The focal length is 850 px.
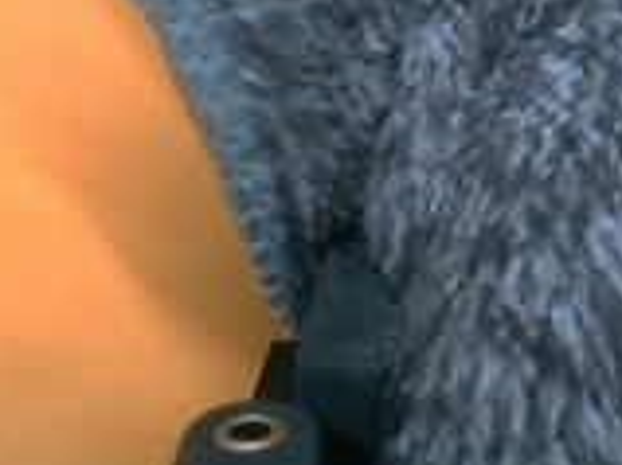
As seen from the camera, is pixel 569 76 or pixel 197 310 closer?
pixel 569 76

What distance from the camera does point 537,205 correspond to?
7.7 cm

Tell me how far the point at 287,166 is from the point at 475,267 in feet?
0.091

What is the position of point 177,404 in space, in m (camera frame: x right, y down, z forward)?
(-0.015, 0.021, 0.103)

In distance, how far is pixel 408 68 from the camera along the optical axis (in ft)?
0.306

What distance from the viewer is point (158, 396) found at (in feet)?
0.336

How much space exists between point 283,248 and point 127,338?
0.071 feet

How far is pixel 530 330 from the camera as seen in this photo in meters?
0.072

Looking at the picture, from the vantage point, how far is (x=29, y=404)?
3.90 inches

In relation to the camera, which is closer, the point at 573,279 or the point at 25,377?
the point at 573,279

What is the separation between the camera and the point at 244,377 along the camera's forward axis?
106 mm

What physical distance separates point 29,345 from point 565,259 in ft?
0.198

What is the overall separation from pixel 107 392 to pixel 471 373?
0.048m

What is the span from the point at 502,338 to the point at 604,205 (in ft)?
0.053

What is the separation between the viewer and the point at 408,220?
0.086 m

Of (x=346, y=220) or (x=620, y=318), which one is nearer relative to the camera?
(x=620, y=318)

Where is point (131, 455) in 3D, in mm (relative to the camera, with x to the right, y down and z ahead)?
(-21, 26, 102)

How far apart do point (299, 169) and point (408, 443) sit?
0.035 meters

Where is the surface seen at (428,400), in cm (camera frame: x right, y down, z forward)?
(1.0, 1.5, 7.3)

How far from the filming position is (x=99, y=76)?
0.336 feet

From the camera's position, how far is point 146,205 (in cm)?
10.2
